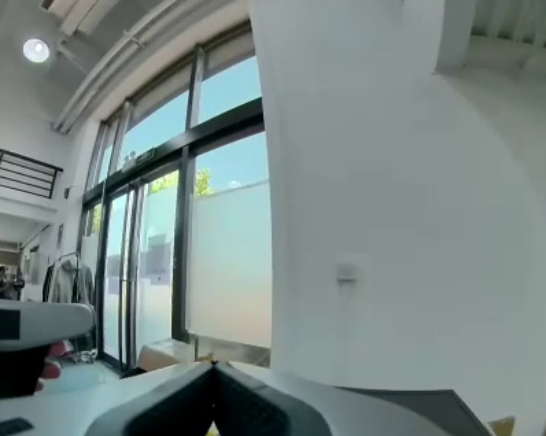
Is it the case that point [185, 78] lies farther from the camera than point [332, 113]? Yes or no?
Yes.
How much more distant than point [128, 359] is point [69, 222]? (in centimeters) No need to be exact.
92 cm.
i need the depth for point [360, 209]
(in centimeters) No need to be exact.
105 cm.
Say the depth of point [95, 303]. (in centimeters) No need to be exact.
194 cm.
How far into the scene is point [118, 281], counting from the camera? (in centimeters) No need to be exact.
193 cm.
